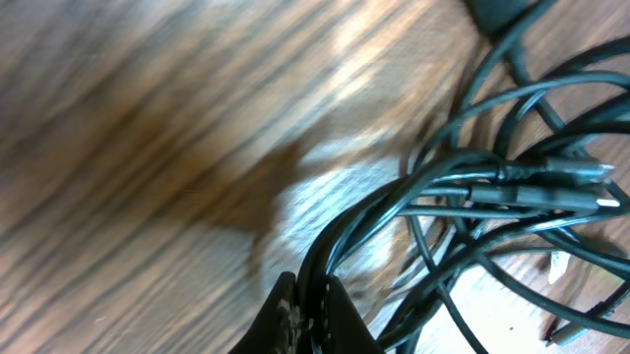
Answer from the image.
1. Distance from camera to pixel 283,221: does it exceed 5 centimeters? Format: JSON
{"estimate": true}
2. Between pixel 94,82 and pixel 406,43, which is at greater depth? Format: JSON
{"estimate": "pixel 406,43"}
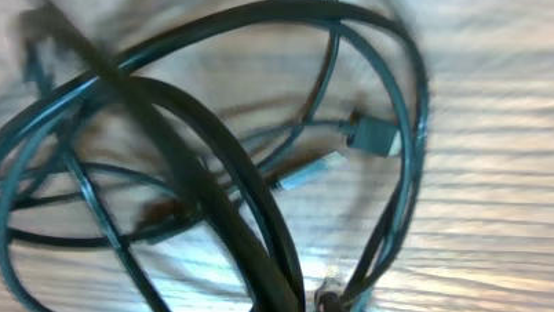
3. Distance from camera to pixel 175,213: does it exceed 47 centimeters? Format: JSON
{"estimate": false}
